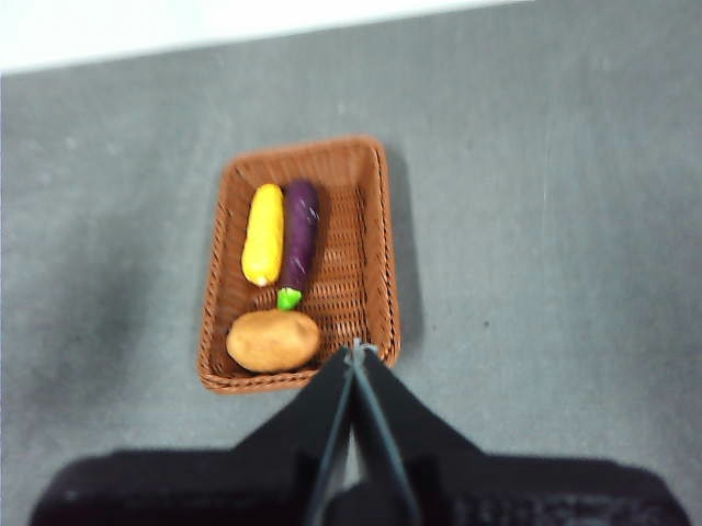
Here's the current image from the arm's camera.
The camera depth at the tan-brown potato seen at 273,340 is 46.2 cm.
Looking through the camera, the dark purple eggplant seen at 298,236 is about 53.8 cm away.
The distance from the camera to the surface at 668,216 is 53.7 cm.
Along the camera's viewing axis, the surface at 419,346 is 51.2 cm out.
The camera sees the surface at 222,250 at a depth of 52.8 cm.
Measured from the camera, the closer of the surface at 1,146 and the surface at 482,106 is the surface at 482,106.
